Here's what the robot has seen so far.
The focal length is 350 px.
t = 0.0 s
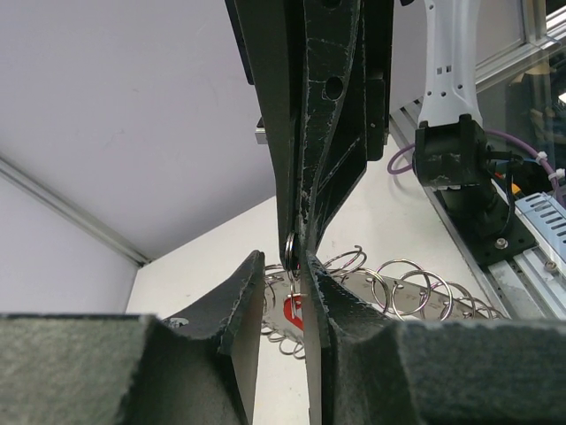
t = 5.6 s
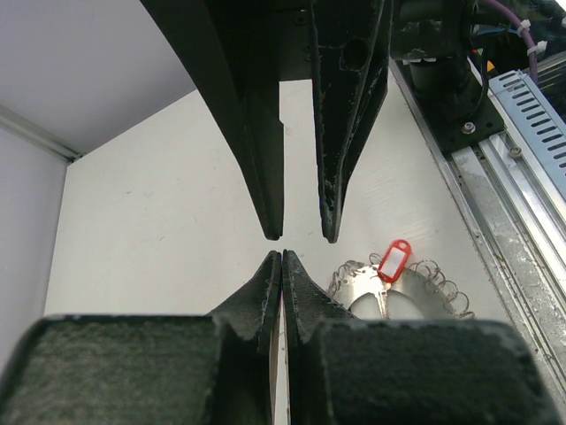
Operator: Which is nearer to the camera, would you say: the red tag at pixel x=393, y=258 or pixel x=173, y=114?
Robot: The red tag at pixel x=393, y=258.
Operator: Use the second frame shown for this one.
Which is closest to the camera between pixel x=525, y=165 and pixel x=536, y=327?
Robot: Pixel x=536, y=327.
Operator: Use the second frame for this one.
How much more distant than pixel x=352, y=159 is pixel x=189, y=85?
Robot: Around 55.8 centimeters.
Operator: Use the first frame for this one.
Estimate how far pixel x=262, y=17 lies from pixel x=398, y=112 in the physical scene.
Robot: Around 63.8 centimeters.
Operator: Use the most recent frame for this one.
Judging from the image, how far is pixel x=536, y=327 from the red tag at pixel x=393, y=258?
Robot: Around 13.8 centimeters.
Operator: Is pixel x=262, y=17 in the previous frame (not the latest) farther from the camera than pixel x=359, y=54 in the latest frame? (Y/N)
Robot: Y.
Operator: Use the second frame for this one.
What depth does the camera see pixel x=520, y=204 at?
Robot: Around 34.9 centimeters.
